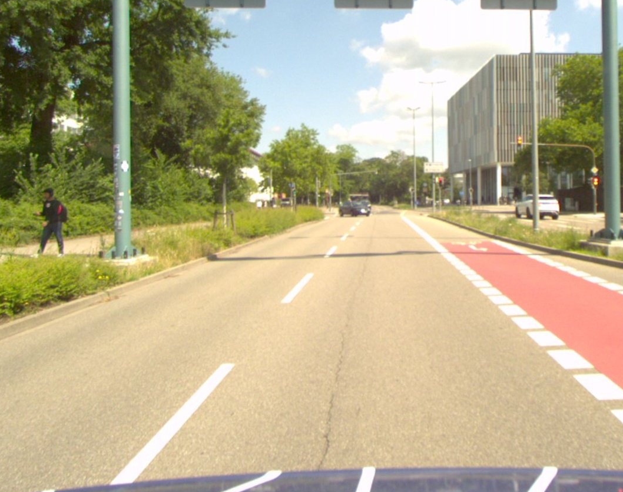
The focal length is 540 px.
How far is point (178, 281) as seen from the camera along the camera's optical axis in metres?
11.8

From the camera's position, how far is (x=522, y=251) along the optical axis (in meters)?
14.2

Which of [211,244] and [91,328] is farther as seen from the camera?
[211,244]

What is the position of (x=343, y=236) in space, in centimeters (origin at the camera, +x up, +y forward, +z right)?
(41, 2214, 139)

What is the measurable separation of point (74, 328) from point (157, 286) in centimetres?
329

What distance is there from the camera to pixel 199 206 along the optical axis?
3374 cm

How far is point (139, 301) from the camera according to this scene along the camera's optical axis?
31.6ft

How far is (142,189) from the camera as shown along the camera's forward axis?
25387mm

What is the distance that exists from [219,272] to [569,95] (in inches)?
2031

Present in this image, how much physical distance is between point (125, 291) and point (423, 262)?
669 cm

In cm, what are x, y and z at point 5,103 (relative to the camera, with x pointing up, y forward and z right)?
(552, 2156, -1157)

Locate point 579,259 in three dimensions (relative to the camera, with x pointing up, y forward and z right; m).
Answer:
(-0.31, 11.05, 5.82)

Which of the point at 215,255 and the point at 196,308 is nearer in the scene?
the point at 196,308

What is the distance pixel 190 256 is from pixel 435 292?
6857 mm

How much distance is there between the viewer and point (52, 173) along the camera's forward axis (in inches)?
791

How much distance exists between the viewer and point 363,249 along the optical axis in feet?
55.3

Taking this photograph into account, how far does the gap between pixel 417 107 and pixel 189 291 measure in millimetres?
68176

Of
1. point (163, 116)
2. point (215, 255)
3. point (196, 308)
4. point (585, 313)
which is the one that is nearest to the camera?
point (585, 313)

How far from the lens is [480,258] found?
1317cm

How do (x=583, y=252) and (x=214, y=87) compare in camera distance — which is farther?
(x=214, y=87)

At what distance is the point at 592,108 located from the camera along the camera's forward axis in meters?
45.9

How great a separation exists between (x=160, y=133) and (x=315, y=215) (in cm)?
1167

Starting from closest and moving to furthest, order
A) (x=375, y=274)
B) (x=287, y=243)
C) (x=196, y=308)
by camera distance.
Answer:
(x=196, y=308) < (x=375, y=274) < (x=287, y=243)
